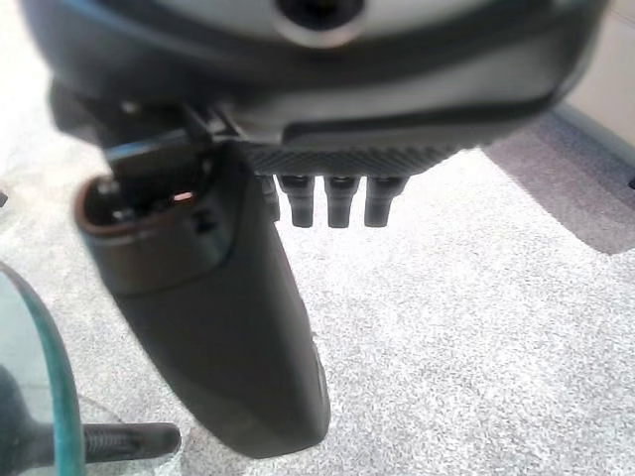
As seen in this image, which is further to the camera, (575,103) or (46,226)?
(46,226)

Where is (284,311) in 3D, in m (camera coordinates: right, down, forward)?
(-0.008, 0.016, 0.072)

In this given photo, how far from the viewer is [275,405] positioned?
0.078 metres

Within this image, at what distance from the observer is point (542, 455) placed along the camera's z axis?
35.9cm

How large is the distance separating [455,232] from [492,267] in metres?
0.083

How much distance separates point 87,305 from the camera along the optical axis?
0.575 meters

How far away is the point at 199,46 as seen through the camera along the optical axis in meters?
0.044

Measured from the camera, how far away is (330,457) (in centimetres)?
39.9

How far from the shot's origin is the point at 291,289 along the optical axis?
0.248 feet

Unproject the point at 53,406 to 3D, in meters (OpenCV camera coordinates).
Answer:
(-0.111, 0.067, 0.124)

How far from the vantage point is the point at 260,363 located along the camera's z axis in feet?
0.236

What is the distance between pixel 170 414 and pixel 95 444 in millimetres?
149

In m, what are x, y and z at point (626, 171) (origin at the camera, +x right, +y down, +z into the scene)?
(0.558, -0.135, 0.533)

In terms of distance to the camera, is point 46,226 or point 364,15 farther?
point 46,226

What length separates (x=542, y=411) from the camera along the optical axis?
0.381m

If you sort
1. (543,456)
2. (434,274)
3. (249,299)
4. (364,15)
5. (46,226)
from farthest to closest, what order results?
(46,226)
(434,274)
(543,456)
(249,299)
(364,15)

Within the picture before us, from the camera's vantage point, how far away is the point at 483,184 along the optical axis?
1.887 ft

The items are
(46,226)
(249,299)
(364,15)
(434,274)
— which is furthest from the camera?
(46,226)

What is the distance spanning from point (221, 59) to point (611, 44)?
2.059ft

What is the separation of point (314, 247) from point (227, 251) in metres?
0.501

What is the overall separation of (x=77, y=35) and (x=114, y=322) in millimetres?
627

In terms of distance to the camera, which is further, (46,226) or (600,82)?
(46,226)

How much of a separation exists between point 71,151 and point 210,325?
1.058 metres
